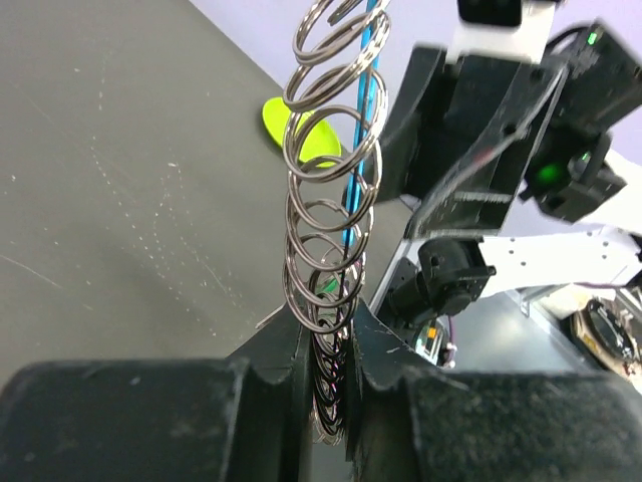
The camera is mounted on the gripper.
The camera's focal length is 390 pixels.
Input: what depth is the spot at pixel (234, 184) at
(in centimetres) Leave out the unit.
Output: 52.3
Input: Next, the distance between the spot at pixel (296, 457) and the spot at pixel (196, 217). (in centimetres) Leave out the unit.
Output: 42.0
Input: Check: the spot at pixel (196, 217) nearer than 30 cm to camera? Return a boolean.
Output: False
